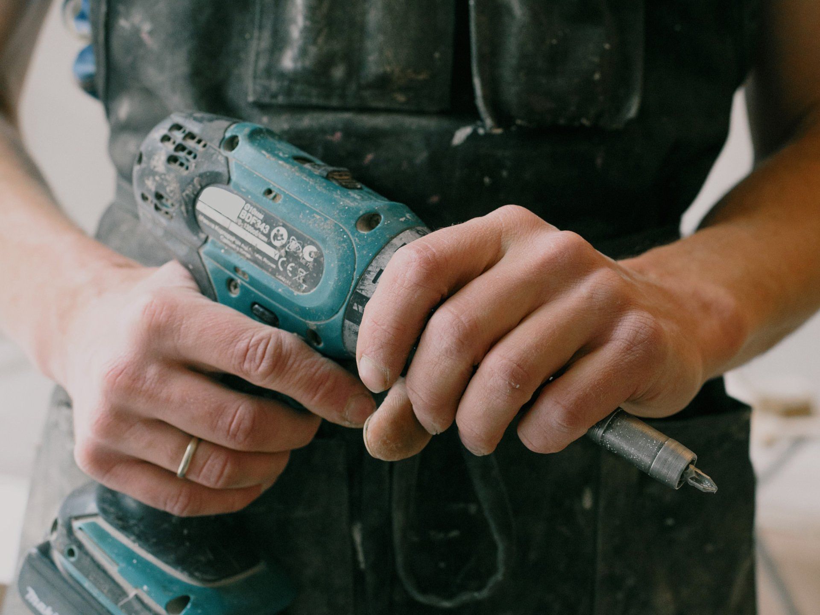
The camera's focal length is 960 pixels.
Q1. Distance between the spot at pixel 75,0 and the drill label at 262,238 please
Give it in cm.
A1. 24.7 cm

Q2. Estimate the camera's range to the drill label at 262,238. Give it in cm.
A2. 42.6 cm

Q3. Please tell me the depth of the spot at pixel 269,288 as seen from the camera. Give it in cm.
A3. 42.5 cm

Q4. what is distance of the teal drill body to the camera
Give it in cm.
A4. 42.4 cm

